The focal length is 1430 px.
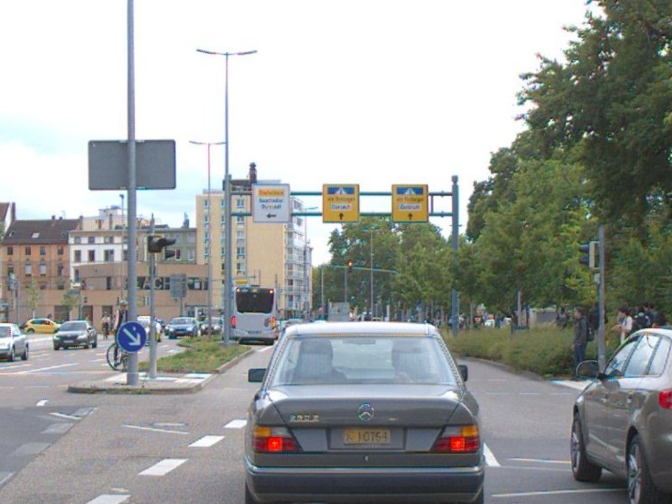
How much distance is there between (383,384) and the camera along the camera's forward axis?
10.7 m

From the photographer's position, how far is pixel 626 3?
174 feet

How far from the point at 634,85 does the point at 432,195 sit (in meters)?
14.6

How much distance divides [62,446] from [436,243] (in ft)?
193

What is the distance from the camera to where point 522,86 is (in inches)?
2231

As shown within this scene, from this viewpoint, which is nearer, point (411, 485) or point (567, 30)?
point (411, 485)

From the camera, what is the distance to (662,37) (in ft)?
179

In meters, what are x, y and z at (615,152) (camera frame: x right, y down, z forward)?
(10.87, -3.71, 55.96)

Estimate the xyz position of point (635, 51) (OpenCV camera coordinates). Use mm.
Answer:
(11327, -7213, 54394)

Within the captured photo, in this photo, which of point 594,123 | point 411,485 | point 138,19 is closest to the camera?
point 411,485

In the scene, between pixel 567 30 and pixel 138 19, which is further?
pixel 567 30

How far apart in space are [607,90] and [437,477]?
47.1 m

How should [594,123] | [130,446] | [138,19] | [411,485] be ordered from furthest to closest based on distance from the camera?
1. [594,123]
2. [138,19]
3. [130,446]
4. [411,485]

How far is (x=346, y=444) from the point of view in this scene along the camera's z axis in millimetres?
8865

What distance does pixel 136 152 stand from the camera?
1127 inches

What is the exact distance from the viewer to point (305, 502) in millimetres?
8864

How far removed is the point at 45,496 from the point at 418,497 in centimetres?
410

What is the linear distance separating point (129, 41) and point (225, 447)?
46.7 feet

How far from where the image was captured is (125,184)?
28.7 metres

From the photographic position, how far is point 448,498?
8832 mm

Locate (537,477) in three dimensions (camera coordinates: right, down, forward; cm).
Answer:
(190, 203, 1344)

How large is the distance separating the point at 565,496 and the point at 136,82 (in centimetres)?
1833

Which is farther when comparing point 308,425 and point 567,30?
point 567,30
